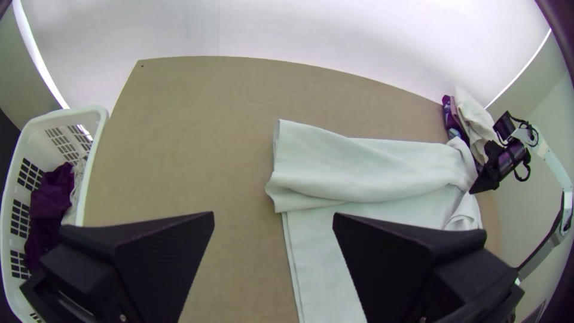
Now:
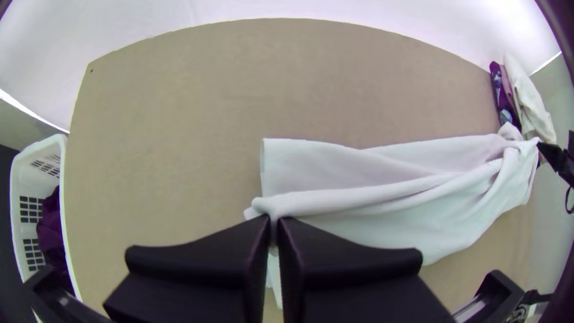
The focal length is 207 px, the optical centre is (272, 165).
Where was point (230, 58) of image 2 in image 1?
[254, 80]
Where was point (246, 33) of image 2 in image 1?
[264, 67]
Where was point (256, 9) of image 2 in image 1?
[270, 53]
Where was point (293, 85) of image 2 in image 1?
[293, 101]
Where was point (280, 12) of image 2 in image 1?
[285, 58]
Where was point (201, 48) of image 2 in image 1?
[235, 71]
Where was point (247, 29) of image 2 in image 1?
[265, 65]
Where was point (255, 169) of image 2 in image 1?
[269, 141]
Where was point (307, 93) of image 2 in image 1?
[301, 105]
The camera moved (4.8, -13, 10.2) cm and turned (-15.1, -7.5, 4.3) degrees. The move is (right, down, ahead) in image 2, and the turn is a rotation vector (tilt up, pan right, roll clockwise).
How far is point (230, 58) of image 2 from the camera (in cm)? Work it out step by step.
In image 1: (254, 80)
Lens distortion: too large to triangulate
Estimated depth ≈ 23.2 cm
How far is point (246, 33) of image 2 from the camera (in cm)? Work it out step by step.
In image 1: (264, 67)
Lens distortion: too large to triangulate
Estimated depth ≈ 24.0 cm
